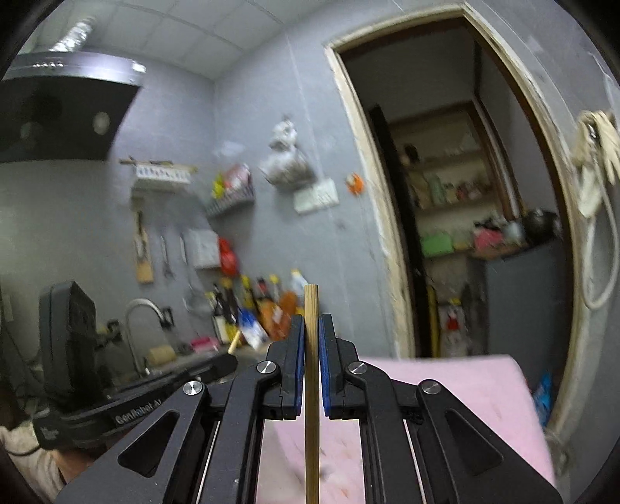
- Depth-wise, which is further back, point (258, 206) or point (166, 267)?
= point (258, 206)
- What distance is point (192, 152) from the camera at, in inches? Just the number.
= 40.3
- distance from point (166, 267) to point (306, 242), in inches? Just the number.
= 23.0
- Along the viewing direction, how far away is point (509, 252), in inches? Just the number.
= 30.8
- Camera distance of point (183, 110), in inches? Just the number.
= 38.5
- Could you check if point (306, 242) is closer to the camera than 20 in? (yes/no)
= no
